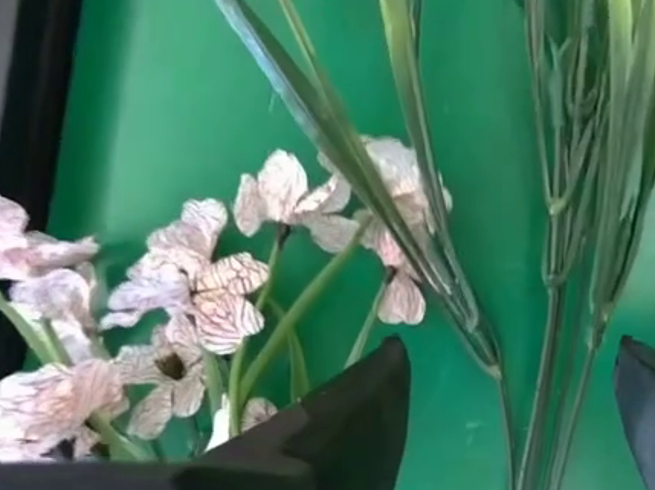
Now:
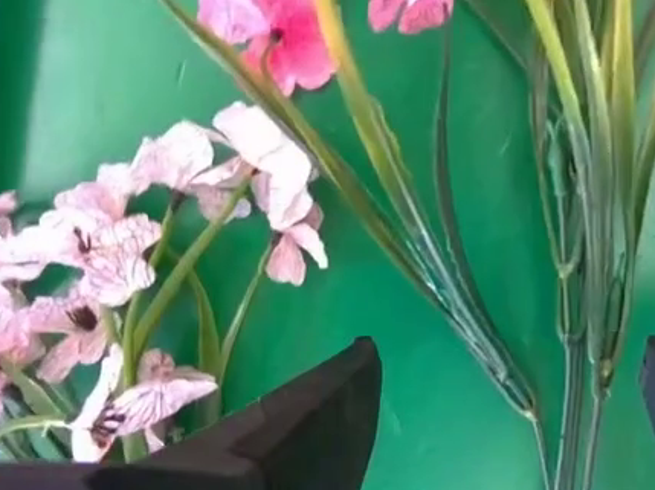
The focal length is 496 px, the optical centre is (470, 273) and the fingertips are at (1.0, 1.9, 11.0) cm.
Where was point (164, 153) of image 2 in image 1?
[264, 187]
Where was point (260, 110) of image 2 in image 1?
[389, 142]
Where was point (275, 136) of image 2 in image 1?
[391, 164]
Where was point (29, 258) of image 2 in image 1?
[131, 304]
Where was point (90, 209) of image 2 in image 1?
[183, 249]
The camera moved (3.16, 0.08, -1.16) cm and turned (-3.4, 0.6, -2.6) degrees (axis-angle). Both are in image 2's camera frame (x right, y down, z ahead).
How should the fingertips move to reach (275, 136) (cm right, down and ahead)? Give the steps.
Same point in image 1: (391, 164)
Lens distortion: small
With the camera's turn undone = (391, 164) rotated by (3.4, -0.6, 2.6) degrees = (390, 129)
Disparity in x = 390 - 275 = 115 px
Pixels from centre = 390 - 470 = -80 px
Depth = (focal length × move right - pixels from centre × move ahead) / disparity = (496 × 3.16 - (-80) × (-1.16)) / 115 = (1567.36 - 92.8) / 115 = 1474.56 / 115 = 12.8 cm
Right of the camera = (x - centre x) × depth / focal length = (275 - 470) × 12.8 / 496 = -5.0 cm
Down from the camera = (y - centre y) × depth / focal length = (136 - 273) × 12.8 / 496 = -3.5 cm
From the fingertips = (right, down, depth) - fingertips = (-5.0, -3.5, 12.8) - (1.0, 1.9, 11.0) = (-6.0, -5.4, 1.8) cm
If I closed now, would that point be between the fingertips? no
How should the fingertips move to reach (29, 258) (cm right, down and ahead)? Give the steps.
Same point in image 1: (131, 304)
Lens distortion: small
With the camera's turn undone = (131, 304) rotated by (3.4, -0.6, 2.6) degrees = (123, 259)
Disparity in x = 123 - 29 = 94 px
Pixels from centre = 123 - 470 = -347 px
Depth = (focal length × move right - pixels from centre × move ahead) / disparity = (496 × 3.16 - (-347) × (-1.16)) / 94 = (1567.36 - 402.52) / 94 = 1164.84 / 94 = 12.4 cm
Right of the camera ≈ -11.2 cm
Down from the camera ≈ -0.4 cm
From the fingertips = (right, down, depth) - fingertips = (-11.2, -0.4, 12.4) - (1.0, 1.9, 11.0) = (-12.2, -2.3, 1.4) cm
If I closed now, would that point be between the fingertips? no
